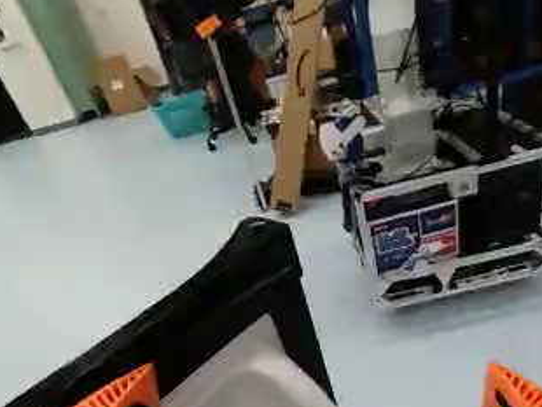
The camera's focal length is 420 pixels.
depth of point 399,348
A rough figure will do. Answer: 116cm
Estimate the distance from the camera to point 371,248. A rough figure will do. Answer: 118cm
Depth-wise, which is further back, point 523,62 or point 151,238? Answer: Point 151,238
From where this photo was taken, how far away is point 390,233? A rough figure will do. Answer: 116cm
Looking at this photo, what's the depth of point 448,292? A rough figure will do. Answer: 122cm
Length of the straight line joining point 390,233 and point 151,238? A rough figure will do. Answer: 155cm
